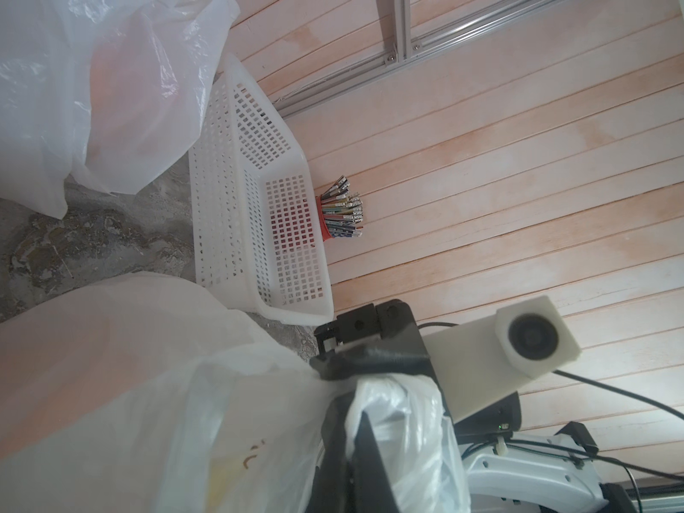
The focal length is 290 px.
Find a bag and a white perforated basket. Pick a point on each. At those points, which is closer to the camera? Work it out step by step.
Bag: pixel (33, 50), depth ≈ 13.7 cm
White perforated basket: pixel (241, 205), depth ≈ 32.5 cm
Depths: 13.7 < 32.5
Answer: bag
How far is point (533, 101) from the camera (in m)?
0.64
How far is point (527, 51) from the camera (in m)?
0.64
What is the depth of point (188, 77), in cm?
22.6
